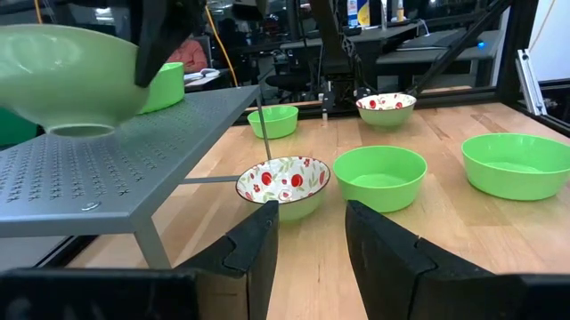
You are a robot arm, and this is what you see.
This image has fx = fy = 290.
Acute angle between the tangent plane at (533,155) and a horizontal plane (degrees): 79
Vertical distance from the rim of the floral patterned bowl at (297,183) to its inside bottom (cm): 4.5
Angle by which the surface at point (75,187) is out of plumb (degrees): 88
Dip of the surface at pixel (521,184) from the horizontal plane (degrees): 76
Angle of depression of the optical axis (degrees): 25
